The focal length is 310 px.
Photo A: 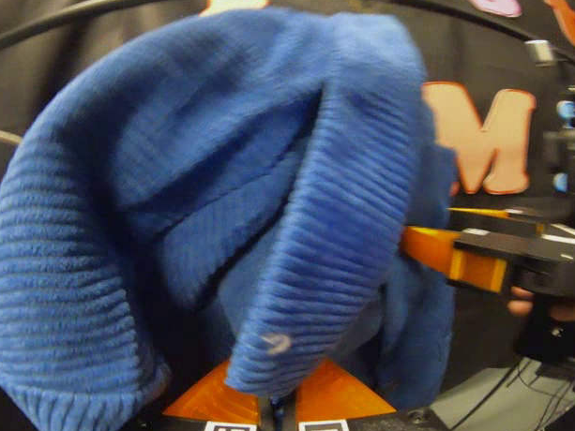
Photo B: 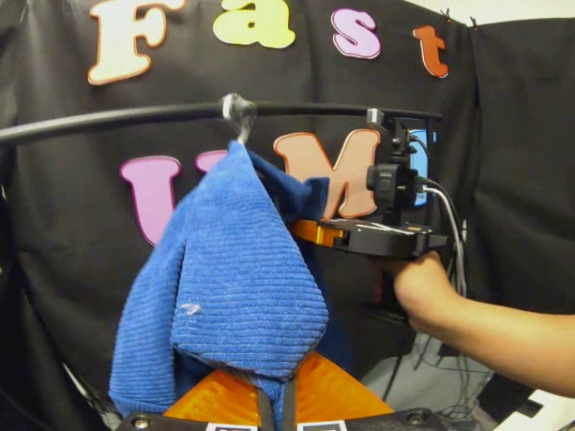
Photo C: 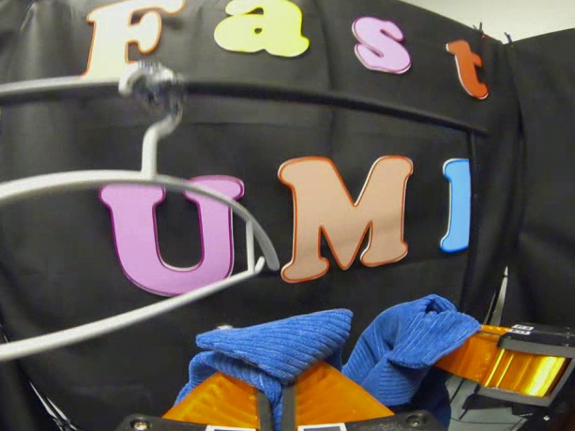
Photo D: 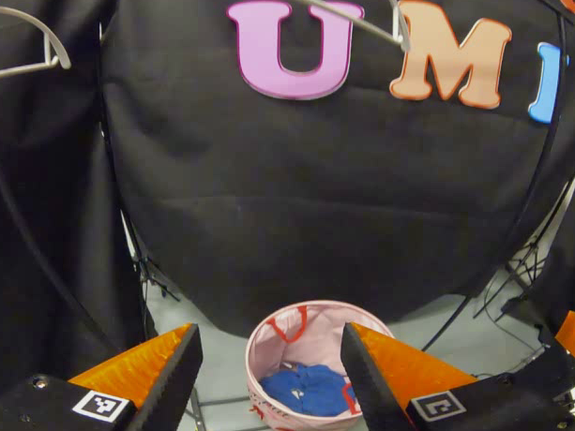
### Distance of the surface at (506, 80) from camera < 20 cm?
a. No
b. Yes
a

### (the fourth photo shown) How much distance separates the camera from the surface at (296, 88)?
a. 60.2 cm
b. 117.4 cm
a

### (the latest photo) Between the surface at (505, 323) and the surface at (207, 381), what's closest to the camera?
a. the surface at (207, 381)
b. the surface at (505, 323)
a

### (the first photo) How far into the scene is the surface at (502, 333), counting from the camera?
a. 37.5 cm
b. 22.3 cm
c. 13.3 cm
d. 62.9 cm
d

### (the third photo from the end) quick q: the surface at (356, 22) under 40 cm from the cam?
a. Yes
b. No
b

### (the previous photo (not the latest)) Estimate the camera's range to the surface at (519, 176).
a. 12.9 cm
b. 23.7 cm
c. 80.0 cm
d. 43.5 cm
c

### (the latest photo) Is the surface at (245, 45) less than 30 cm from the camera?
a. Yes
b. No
b

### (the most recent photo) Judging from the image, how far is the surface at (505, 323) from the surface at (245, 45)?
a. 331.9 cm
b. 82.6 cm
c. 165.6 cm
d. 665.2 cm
c

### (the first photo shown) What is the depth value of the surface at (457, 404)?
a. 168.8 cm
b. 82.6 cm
b

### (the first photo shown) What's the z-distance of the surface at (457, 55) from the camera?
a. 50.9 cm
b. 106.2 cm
a

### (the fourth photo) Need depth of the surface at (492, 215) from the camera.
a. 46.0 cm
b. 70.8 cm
b

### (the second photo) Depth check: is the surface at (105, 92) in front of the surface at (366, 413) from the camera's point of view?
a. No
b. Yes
a

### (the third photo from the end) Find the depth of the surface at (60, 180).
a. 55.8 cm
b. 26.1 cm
a

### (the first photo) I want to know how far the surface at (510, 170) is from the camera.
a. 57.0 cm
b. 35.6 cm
a

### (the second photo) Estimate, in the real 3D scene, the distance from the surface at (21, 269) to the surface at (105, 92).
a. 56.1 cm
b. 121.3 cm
a

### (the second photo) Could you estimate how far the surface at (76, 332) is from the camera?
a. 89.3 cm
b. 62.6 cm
b

